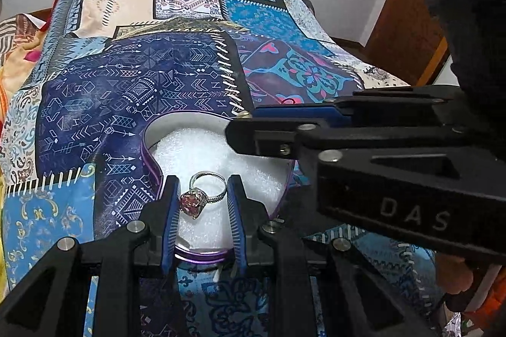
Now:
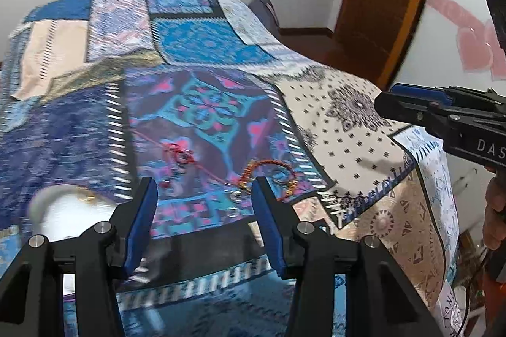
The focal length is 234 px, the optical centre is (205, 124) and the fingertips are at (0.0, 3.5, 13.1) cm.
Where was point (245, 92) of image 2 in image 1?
[336, 72]
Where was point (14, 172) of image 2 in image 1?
[90, 101]
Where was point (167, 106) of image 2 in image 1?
[279, 65]
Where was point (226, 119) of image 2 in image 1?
[328, 89]
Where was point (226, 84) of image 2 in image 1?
[318, 61]
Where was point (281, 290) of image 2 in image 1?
[388, 244]
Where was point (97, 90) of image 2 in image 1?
[200, 36]
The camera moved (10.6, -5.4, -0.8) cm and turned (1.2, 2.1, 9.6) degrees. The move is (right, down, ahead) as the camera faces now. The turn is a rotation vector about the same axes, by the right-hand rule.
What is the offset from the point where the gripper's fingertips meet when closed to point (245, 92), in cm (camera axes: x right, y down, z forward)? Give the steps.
In image 1: (336, 72)
Lens distortion: too large to triangulate
Estimated depth ~ 30.1 cm
Right of the camera ~ 5.3 cm
Down from the camera ~ -4.1 cm
Offset = (right, down, depth) - fingertips = (5.3, -4.1, 30.1) - (0.0, 3.5, 13.1) = (5.3, -7.6, 17.0) cm
Between the fingers? no
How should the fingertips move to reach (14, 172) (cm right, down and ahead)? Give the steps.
In image 1: (90, 101)
Lens distortion: too large to triangulate
Estimated depth ~ 19.3 cm
Right of the camera ~ -21.5 cm
Down from the camera ~ 5.5 cm
Offset = (right, down, depth) - fingertips = (-21.5, 5.5, 19.3) - (0.0, 3.5, 13.1) = (-21.5, 2.0, 6.2) cm
Between the fingers? no
